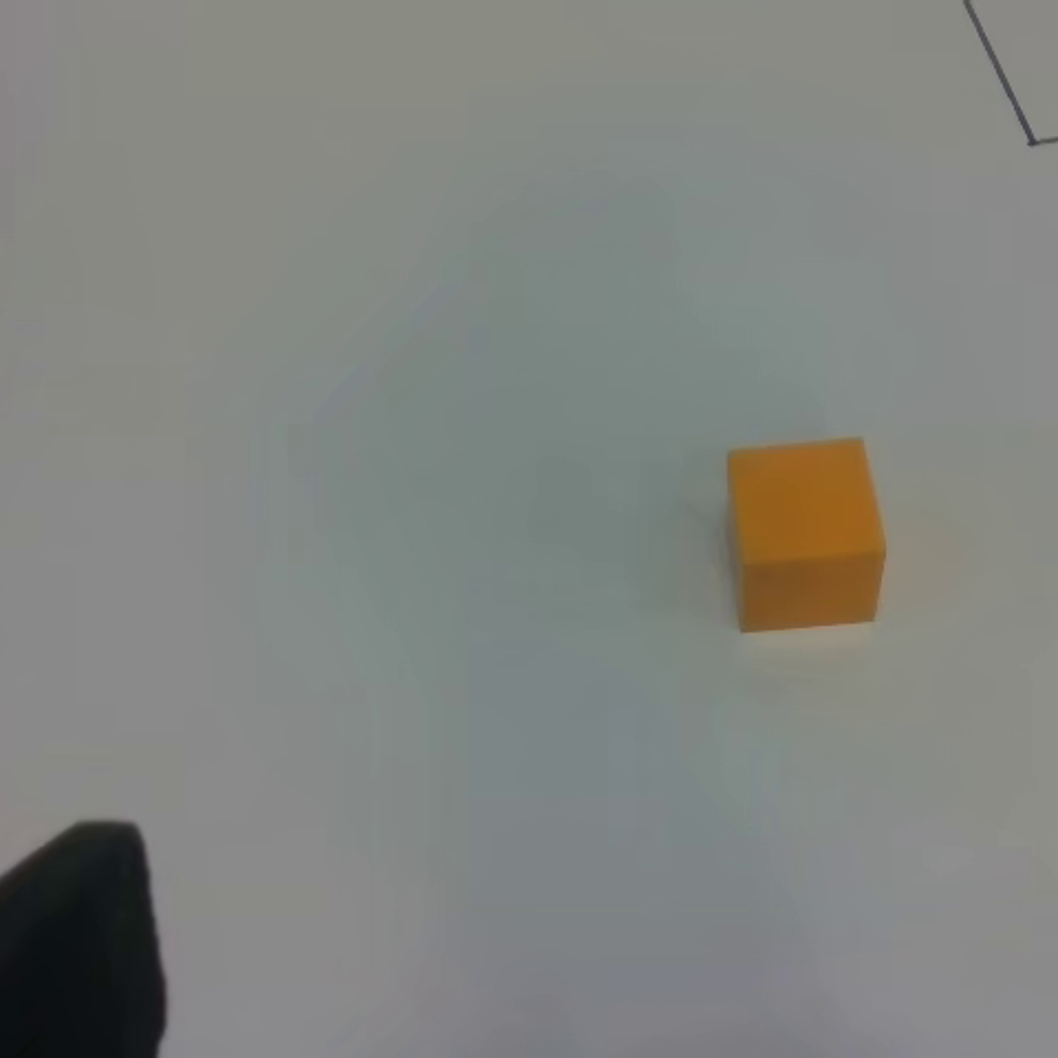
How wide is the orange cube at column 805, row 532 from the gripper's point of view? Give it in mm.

Roughly 40 millimetres.

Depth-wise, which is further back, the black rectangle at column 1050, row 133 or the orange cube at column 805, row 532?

The black rectangle.

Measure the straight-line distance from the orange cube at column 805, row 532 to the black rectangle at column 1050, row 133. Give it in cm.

Roughly 22.9 centimetres.

